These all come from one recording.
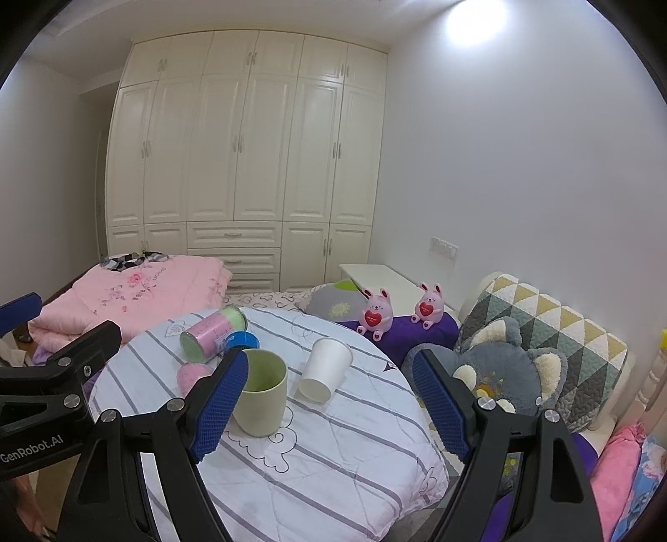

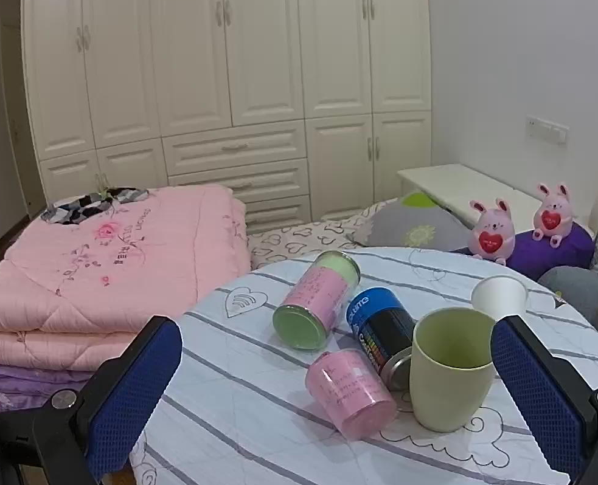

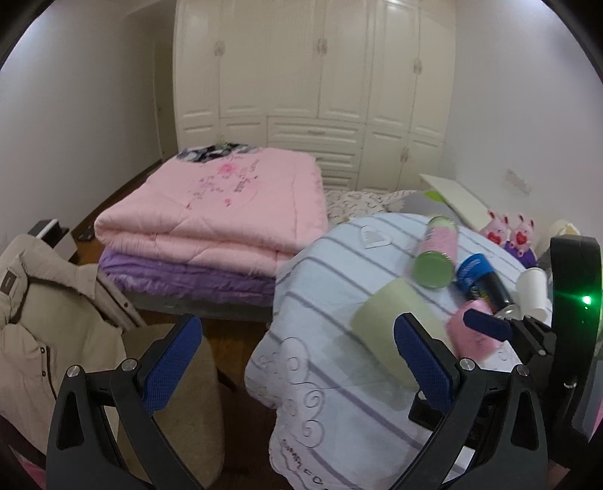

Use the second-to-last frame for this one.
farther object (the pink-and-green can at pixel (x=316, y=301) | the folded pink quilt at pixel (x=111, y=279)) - the folded pink quilt
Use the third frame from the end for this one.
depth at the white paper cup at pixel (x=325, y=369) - 0.36m
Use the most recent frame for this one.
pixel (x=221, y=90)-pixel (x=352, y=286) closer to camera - pixel (x=352, y=286)
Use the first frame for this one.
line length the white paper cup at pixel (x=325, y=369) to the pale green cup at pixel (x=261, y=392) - 0.14m
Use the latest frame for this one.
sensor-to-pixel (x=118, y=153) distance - 2.00m
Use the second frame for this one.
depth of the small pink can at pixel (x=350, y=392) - 0.30m
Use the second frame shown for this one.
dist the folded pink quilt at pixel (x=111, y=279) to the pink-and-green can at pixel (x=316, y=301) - 0.71m
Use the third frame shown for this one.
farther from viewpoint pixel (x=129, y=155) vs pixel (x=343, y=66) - pixel (x=129, y=155)
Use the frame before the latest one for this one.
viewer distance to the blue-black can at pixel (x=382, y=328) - 0.37m
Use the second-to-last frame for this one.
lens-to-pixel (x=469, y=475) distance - 0.25m
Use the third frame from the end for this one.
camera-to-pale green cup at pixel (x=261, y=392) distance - 0.25m
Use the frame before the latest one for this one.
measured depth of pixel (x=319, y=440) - 0.31m
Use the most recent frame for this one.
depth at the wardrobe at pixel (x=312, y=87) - 1.47m
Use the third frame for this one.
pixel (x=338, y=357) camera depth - 0.22m
